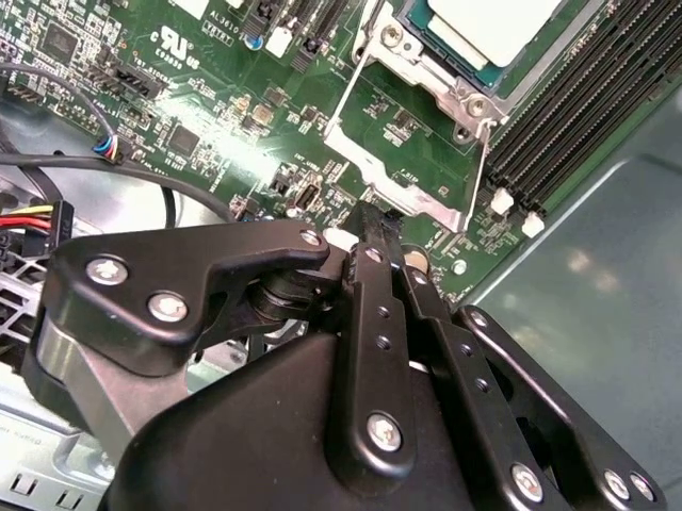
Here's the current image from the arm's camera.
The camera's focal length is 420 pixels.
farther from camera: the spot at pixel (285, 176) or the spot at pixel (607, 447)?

spot at pixel (285, 176)

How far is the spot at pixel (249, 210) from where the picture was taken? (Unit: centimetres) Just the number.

20.5

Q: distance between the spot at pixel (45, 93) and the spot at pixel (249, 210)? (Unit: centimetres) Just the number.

9.8

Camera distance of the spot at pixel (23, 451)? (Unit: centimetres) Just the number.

16.4

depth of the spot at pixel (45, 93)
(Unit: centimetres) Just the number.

17.7

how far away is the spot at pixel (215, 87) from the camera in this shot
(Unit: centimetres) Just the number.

17.8

